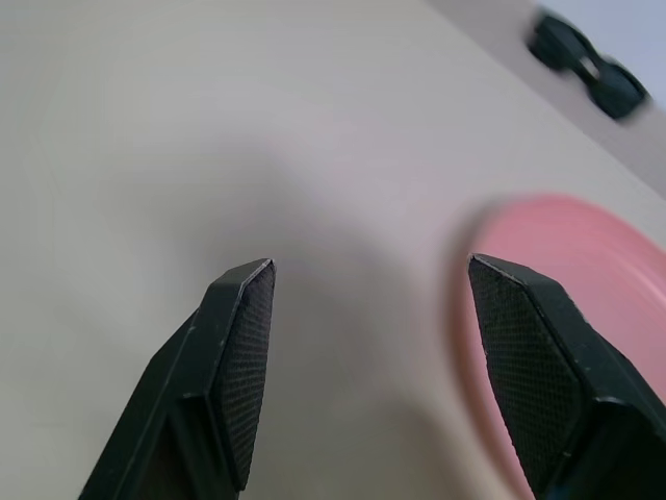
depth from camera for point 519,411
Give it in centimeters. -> 7.4 centimeters
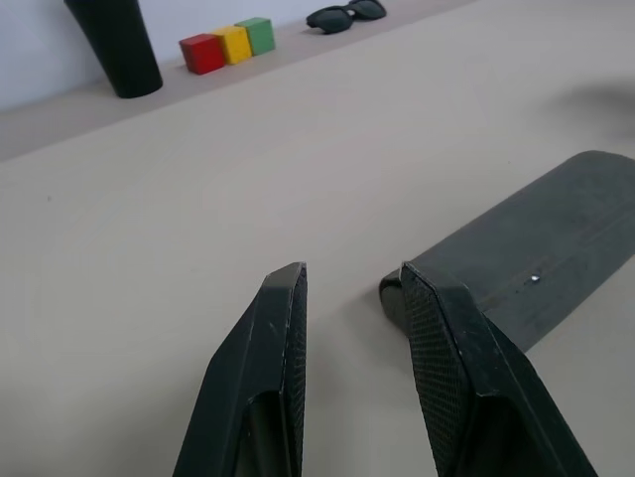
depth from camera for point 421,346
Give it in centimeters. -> 8.4 centimeters
